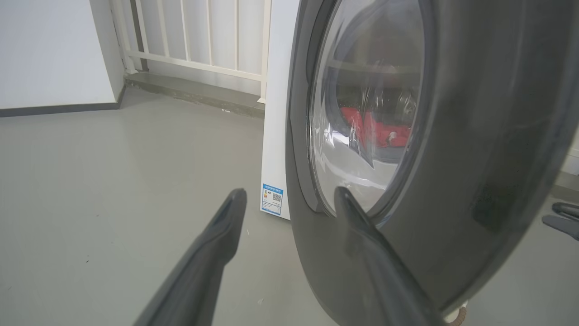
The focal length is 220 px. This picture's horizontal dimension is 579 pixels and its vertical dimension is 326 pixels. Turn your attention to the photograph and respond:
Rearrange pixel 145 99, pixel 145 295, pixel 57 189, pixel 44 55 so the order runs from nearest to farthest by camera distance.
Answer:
pixel 145 295 → pixel 57 189 → pixel 44 55 → pixel 145 99

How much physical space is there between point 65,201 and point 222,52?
1.013 metres

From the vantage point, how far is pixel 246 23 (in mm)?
1157

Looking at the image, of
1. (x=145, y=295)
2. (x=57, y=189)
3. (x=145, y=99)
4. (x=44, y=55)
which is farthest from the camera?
(x=145, y=99)

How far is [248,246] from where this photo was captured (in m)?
0.654

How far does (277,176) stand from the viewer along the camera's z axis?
65.2 centimetres

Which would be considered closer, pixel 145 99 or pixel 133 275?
pixel 133 275

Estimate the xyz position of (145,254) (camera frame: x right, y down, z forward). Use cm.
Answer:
(-39.1, 26.5, 59.7)

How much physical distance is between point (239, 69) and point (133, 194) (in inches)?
34.60

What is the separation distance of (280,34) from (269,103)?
15.3 centimetres

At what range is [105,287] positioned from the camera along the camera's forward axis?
514 millimetres

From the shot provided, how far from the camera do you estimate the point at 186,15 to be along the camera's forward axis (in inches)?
47.89

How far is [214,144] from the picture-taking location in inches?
43.87

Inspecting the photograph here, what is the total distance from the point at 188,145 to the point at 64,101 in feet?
2.719

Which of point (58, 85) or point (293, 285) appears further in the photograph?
point (58, 85)

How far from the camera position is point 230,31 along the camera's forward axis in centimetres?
119.9

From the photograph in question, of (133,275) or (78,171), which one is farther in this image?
(78,171)

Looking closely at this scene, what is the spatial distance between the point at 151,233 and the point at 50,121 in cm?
115.2

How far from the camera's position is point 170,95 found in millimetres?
1469

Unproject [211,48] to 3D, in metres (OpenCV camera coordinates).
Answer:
(-0.449, -0.641, 1.276)

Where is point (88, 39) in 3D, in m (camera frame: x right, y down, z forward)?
(-1.038, -0.619, 1.092)

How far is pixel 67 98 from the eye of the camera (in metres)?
1.193

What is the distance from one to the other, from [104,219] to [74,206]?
13.8cm
